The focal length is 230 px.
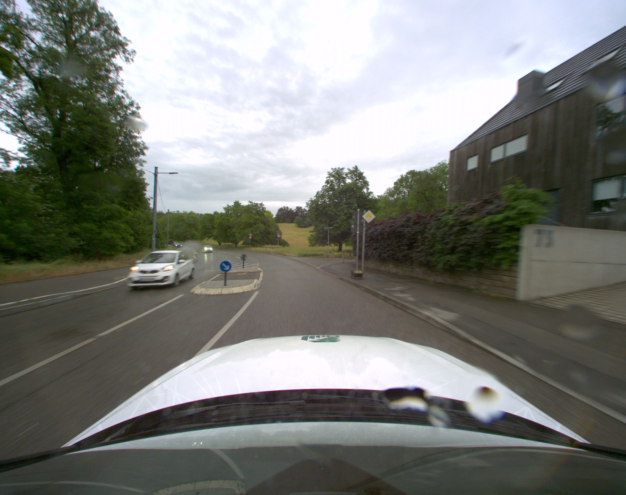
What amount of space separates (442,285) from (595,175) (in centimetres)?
744

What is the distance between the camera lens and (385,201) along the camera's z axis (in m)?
71.1

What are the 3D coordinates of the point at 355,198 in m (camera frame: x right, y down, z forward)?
(5.27, -6.60, 32.63)

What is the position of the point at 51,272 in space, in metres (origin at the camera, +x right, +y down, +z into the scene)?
(-11.87, 1.18, 10.46)

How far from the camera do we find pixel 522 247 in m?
5.75

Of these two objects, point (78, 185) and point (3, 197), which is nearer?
point (3, 197)

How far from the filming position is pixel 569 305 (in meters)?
5.08

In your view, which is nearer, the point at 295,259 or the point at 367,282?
the point at 367,282

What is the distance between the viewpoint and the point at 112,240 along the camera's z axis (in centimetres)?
1928

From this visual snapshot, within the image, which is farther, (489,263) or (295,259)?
(295,259)

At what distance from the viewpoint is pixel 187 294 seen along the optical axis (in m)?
7.78

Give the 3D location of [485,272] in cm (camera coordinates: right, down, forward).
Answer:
(485, 76, 677)

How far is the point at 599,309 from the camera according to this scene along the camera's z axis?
4.74m

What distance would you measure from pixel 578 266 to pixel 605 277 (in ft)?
3.16

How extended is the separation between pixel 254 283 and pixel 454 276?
7.14m

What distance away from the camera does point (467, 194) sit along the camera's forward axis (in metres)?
14.6

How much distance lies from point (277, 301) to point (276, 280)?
4223 millimetres

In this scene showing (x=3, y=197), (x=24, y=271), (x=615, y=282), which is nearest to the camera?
(x=615, y=282)

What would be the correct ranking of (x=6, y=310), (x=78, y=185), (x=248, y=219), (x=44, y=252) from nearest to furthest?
(x=6, y=310), (x=44, y=252), (x=78, y=185), (x=248, y=219)

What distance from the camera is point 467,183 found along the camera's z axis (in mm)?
14633

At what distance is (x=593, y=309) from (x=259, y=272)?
12.8m

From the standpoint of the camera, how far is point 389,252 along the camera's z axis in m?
11.6

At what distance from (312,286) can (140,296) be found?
18.7 ft
